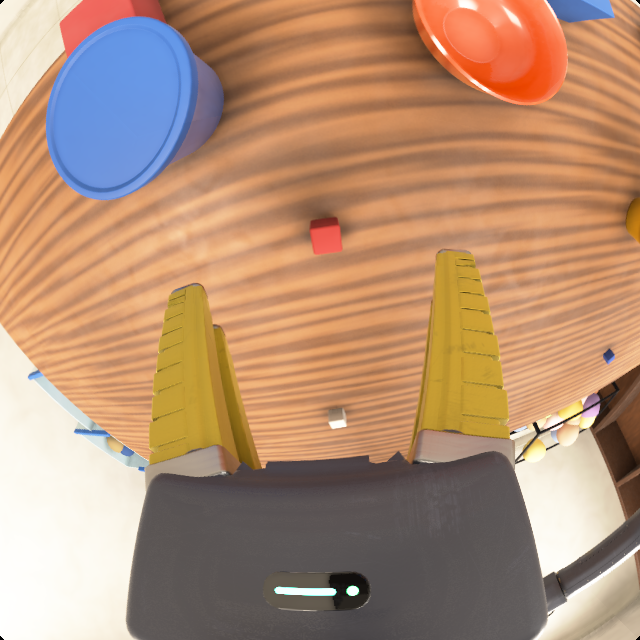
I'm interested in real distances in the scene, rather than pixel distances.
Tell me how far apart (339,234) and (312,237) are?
0.065ft

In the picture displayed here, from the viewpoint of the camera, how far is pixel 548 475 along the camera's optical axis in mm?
2041

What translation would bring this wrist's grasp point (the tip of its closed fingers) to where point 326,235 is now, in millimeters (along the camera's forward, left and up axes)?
(43, -4, 48)

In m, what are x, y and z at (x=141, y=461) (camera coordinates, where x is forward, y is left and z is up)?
(1.730, 1.514, -1.200)

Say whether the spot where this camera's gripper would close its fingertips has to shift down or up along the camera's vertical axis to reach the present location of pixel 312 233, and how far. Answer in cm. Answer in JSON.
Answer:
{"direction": "up", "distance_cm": 5.0}

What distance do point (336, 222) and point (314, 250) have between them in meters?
0.027

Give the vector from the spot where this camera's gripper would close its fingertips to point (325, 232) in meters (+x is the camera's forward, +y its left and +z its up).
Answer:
(0.042, -0.003, 0.050)

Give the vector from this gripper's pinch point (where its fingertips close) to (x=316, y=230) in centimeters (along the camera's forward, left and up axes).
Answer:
(4.1, 0.3, 5.1)

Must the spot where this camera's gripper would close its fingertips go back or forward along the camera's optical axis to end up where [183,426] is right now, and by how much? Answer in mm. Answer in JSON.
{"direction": "back", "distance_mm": 80}

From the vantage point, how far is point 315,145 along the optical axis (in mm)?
166

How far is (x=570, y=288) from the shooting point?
0.793ft

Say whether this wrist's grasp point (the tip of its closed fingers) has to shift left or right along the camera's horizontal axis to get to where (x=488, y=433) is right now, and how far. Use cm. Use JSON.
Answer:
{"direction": "right", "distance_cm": 4.0}

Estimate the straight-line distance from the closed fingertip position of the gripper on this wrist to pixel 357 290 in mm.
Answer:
107

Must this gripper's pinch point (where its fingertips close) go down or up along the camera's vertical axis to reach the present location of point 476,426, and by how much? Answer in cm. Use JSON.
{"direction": "down", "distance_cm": 3.8}

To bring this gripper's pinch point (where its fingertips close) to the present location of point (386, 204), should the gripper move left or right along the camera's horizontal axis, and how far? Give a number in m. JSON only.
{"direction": "right", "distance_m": 0.051}

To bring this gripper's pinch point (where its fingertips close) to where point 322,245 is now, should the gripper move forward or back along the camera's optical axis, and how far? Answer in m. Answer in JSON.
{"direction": "forward", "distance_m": 0.048}

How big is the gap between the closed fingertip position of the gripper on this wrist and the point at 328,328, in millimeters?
131

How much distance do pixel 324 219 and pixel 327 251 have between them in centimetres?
2.6

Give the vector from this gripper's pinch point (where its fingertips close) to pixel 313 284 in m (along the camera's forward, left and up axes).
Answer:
(0.096, 0.007, 0.019)

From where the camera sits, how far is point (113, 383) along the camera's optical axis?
0.346 m
